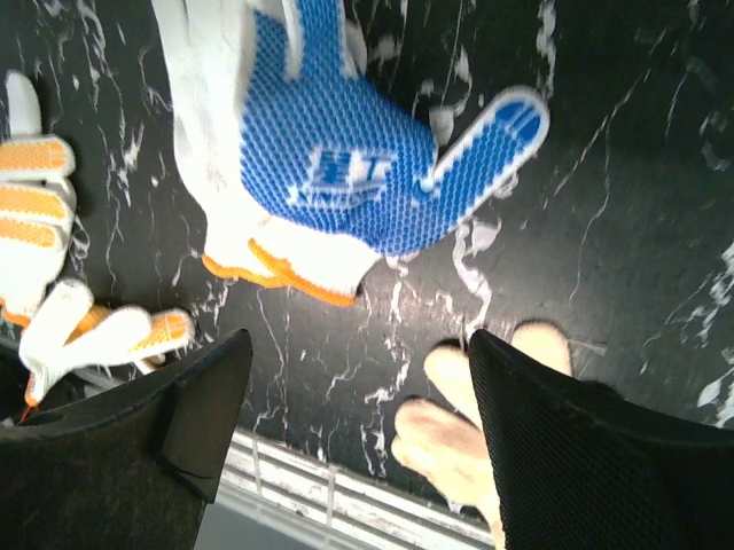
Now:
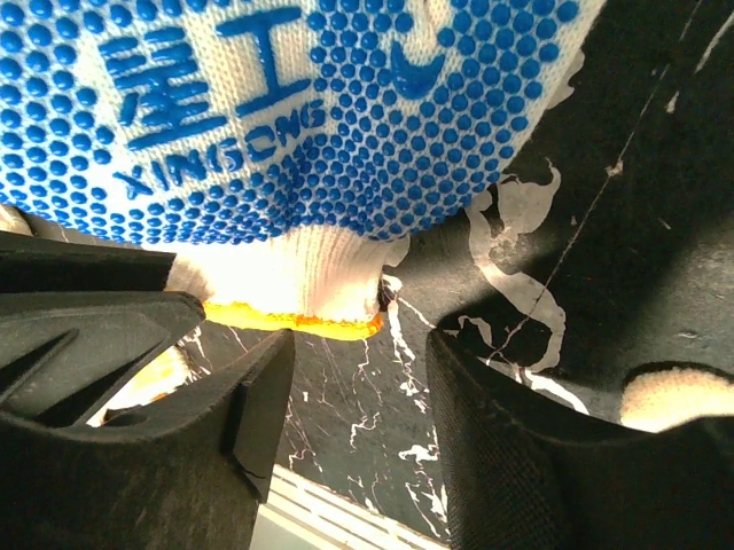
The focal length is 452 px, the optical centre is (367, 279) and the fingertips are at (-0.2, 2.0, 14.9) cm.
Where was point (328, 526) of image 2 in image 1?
[266, 489]
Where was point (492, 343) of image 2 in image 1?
[451, 309]
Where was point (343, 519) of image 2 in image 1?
[284, 480]
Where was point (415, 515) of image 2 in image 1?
[359, 455]
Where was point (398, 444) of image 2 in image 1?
[367, 389]
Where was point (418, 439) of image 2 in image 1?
[383, 383]
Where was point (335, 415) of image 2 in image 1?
[322, 370]
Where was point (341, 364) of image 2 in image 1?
[344, 327]
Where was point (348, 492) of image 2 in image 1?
[304, 445]
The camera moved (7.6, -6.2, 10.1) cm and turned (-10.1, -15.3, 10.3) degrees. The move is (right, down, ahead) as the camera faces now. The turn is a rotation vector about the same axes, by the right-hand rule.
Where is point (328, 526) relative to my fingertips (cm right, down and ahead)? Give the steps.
Match in image 1: (266, 489)
Lens distortion: small
Corrected for the turn = (266, 489) rotated by (10.1, 15.3, -10.3) degrees = (420, 400)
Parallax in y = 400 - 526 = -126 px
Pixels from centre = 400 - 279 = 121 px
Depth = (focal length * move down - pixels from centre * move ahead) / parallax = (452 * (-6.2) - 121 * 10.1) / (-126) = (-2802.4 - 1222.1) / (-126) = -4024.5 / (-126) = 31.9 cm
Right of the camera: about -2.8 cm
Down from the camera: about 17.6 cm
Offset = (right, down, depth) - fingertips = (-2.8, 17.6, 31.9) - (-0.2, 2.0, 14.9) = (-2.6, 15.6, 17.0) cm
Between the fingers? no
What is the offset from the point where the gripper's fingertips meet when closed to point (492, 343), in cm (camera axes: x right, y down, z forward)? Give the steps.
Match in image 1: (451, 309)
Lens distortion: small
Corrected for the turn = (451, 309) rotated by (10.1, 15.3, -10.3) degrees = (584, 199)
Parallax in y = 199 - 343 = -144 px
Pixels from centre = 199 - 279 = -80 px
Depth = (focal length * move down - pixels from centre * move ahead) / parallax = (452 * (-6.2) - (-80) * 10.1) / (-144) = (-2802.4 - (-808)) / (-144) = -1994.4 / (-144) = 13.9 cm
Right of the camera = (x - centre x) * depth / focal length = (492 - 367) * 13.9 / 452 = 3.8 cm
Down from the camera = (y - centre y) * depth / focal length = (343 - 279) * 13.9 / 452 = 2.0 cm
Offset = (right, down, depth) - fingertips = (3.8, 2.0, 13.9) - (-0.2, 2.0, 14.9) = (4.0, 0.0, -1.0) cm
Between the fingers? maybe
